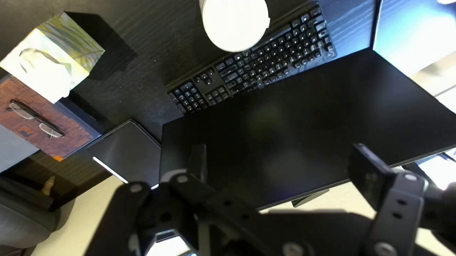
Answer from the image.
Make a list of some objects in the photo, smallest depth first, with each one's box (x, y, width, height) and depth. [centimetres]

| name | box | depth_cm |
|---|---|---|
| white cylindrical container | [199, 0, 71, 52] | 41.7 |
| black computer monitor | [160, 49, 296, 160] | 48.7 |
| tissue box | [0, 13, 104, 90] | 49.5 |
| eyeglasses | [6, 99, 58, 39] | 57.5 |
| brown book | [0, 76, 101, 85] | 62.7 |
| black keyboard | [166, 1, 171, 113] | 63.2 |
| black tablet | [87, 120, 74, 67] | 77.8 |

